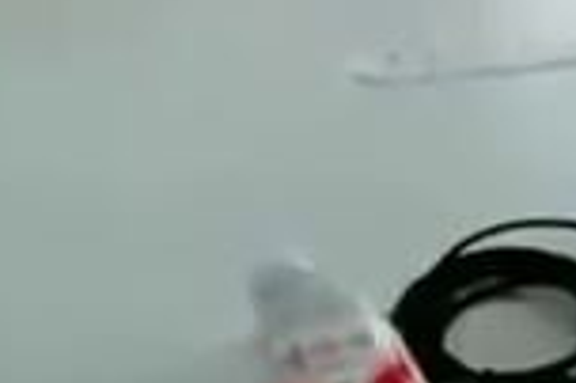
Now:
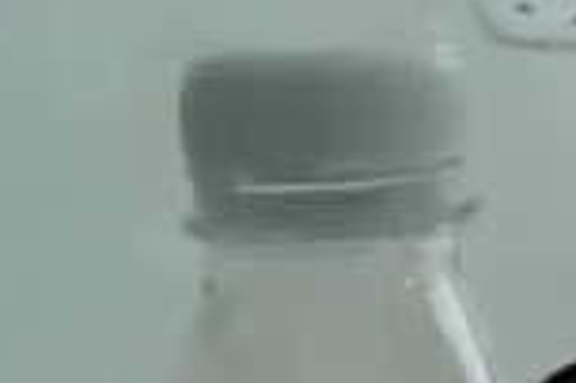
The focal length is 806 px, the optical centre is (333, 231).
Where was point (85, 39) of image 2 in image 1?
[66, 146]
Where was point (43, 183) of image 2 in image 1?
[58, 236]
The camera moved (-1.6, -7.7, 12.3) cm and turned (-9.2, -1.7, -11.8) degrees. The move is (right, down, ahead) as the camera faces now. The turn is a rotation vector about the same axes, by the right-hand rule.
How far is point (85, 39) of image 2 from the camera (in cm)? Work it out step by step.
Match in image 1: (66, 146)
Lens distortion: too large to triangulate
Estimated depth: about 37.8 cm
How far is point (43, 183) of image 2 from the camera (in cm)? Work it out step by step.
Match in image 1: (58, 236)
Lens distortion: too large to triangulate
Estimated depth: about 30.1 cm
